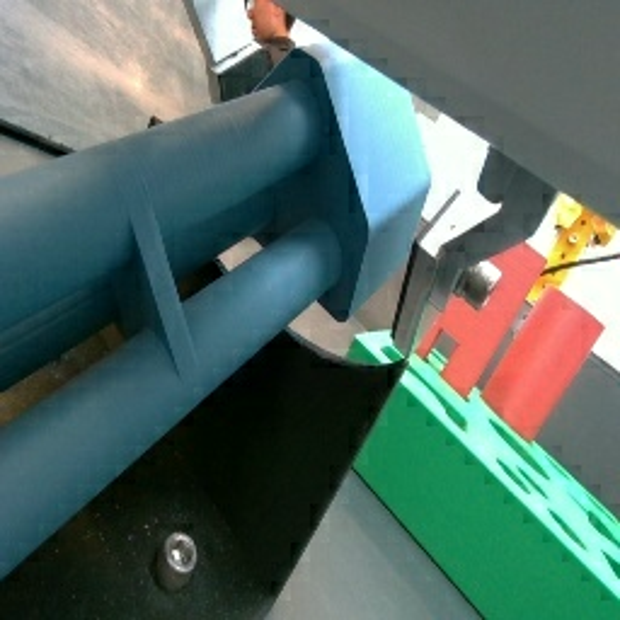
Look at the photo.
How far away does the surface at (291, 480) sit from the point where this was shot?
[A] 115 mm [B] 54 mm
[A]
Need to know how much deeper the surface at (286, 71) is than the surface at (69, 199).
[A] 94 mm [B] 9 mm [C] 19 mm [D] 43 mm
[D]
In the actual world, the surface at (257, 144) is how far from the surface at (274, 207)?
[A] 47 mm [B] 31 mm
[A]
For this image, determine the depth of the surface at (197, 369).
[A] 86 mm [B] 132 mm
[A]
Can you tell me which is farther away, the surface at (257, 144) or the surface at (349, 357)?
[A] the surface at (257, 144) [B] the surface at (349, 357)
[B]
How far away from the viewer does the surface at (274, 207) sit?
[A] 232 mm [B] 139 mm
[B]
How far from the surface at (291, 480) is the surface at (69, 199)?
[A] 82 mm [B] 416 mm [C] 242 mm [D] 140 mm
[A]
